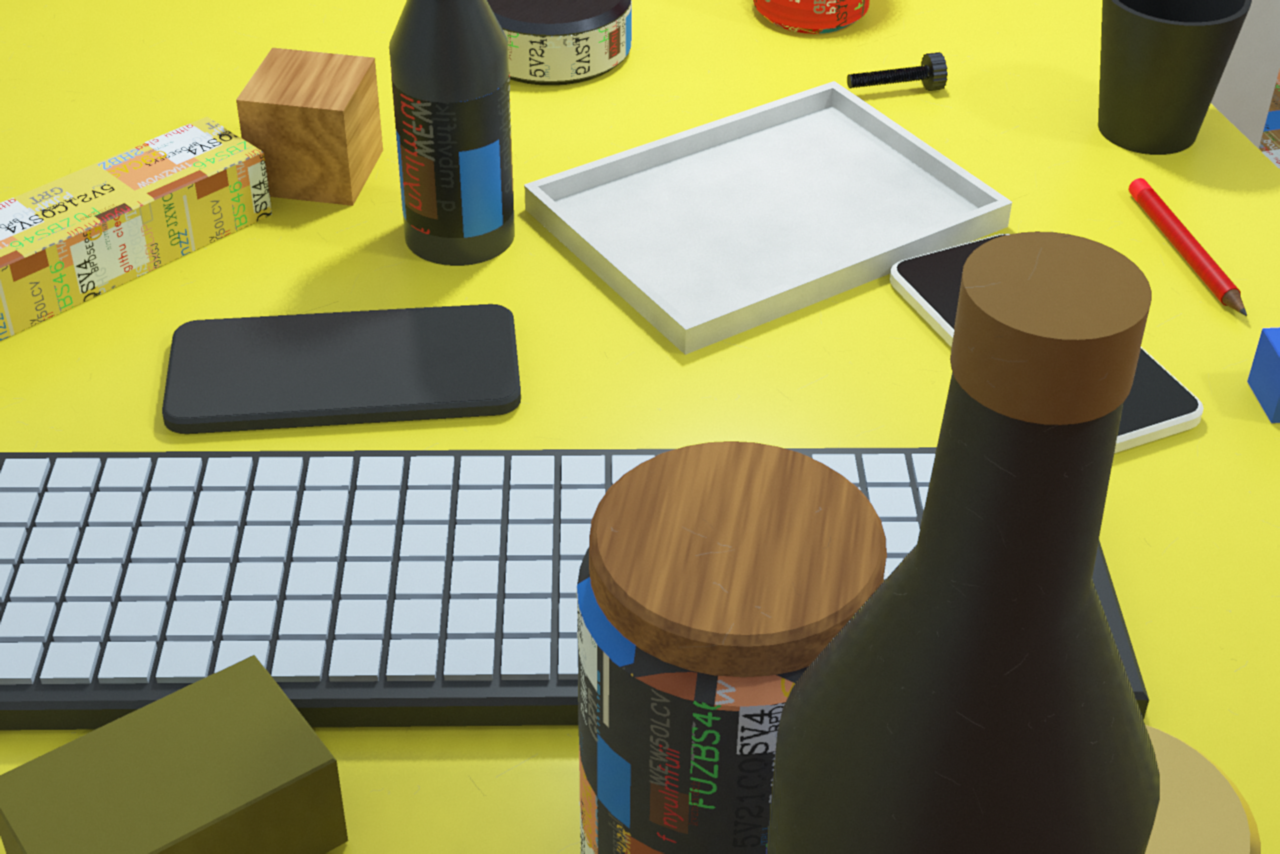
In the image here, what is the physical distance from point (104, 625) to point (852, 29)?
1.819 ft

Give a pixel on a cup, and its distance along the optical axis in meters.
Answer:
[1162, 69], 0.865 meters

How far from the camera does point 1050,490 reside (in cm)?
30.3

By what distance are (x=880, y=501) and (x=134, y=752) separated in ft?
0.921

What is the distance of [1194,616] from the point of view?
658 mm

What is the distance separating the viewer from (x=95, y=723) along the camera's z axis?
1.992ft

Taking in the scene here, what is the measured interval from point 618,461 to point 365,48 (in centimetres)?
37.9

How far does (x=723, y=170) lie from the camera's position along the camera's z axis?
2.887 ft

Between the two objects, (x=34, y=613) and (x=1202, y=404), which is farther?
(x=1202, y=404)

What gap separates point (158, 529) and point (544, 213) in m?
0.259

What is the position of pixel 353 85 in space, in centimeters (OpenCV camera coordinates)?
(-13.2, -15.7, 84.3)

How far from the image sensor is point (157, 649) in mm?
621

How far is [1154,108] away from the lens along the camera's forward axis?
2.891 feet

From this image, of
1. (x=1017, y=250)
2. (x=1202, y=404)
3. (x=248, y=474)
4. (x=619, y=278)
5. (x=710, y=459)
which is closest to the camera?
(x=1017, y=250)

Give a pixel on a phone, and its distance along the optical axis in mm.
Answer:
(341,369), 749 mm

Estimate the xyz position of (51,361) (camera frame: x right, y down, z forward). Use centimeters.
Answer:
(-24.5, -2.7, 76.4)

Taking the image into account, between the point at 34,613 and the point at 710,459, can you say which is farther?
the point at 34,613

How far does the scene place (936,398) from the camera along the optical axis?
75.2cm

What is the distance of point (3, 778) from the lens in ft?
1.786
